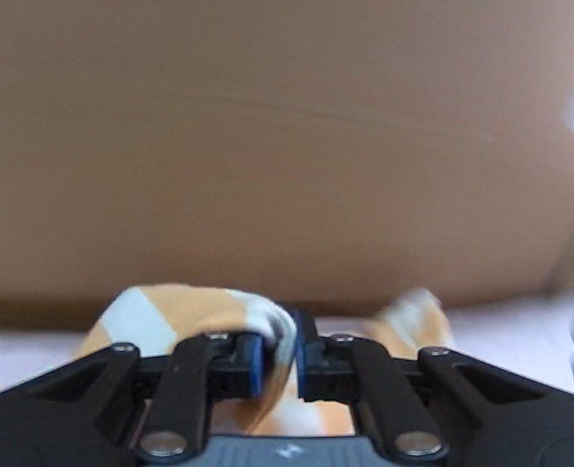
**Question:** Along the viewing direction, how far away is the surface at (522, 218)? Answer in inches. Reply in plain English.
**Answer:** Roughly 13.8 inches from the viewpoint.

**Question:** Find the depth of the surface at (247, 366). Answer in inches. Reply in plain English.
**Answer:** Close to 3.8 inches.

**Question:** Tell me how far it is between the surface at (68, 25) and the surface at (555, 33). Answer in inches. Reply in plain English.
**Answer:** Straight line: 13.0 inches.

**Question:** Which is the far one, the surface at (444, 372) or the surface at (384, 153)? Reply in plain English.
**Answer:** Looks like the surface at (384, 153).

**Question:** What distance is the surface at (344, 173) from the camera at? Answer in inches. Reply in plain English.
**Answer:** Close to 10.4 inches.

